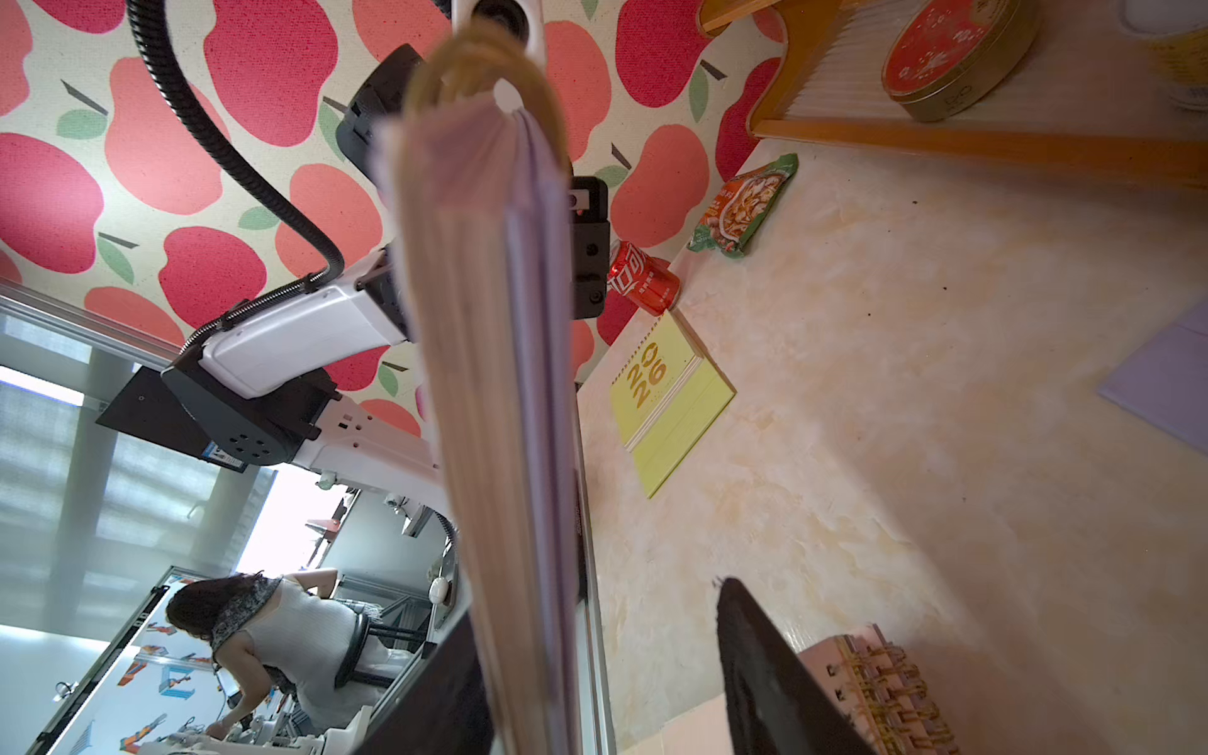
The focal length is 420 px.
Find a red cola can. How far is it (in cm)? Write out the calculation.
Position in the image: (643, 281)
Edge pixels: (629, 298), (653, 257)
Span in pixels = sqrt((653 - 629)^2 + (298 - 257)^2) = 48 px
Real span: about 6.4 cm
Distance from the camera = focal length * real span / span in pixels = 420 * 6.4 / 48 = 56.0 cm
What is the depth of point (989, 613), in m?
0.213
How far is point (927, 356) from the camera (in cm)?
29.1
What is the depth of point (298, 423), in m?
0.404
